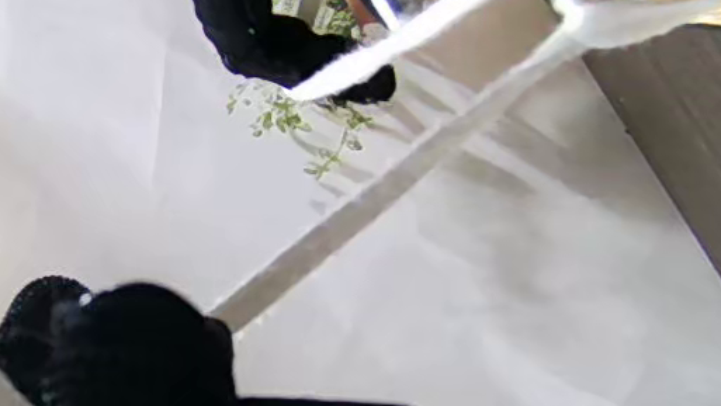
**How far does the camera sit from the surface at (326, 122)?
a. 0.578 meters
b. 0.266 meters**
a.

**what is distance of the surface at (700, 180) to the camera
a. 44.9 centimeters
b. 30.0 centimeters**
a.

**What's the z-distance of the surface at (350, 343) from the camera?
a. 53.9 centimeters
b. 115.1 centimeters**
a.

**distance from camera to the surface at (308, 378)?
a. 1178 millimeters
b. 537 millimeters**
b.

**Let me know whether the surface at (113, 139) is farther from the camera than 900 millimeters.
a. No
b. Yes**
a.

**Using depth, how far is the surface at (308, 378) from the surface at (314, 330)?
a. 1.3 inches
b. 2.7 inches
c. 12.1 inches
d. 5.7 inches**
a.

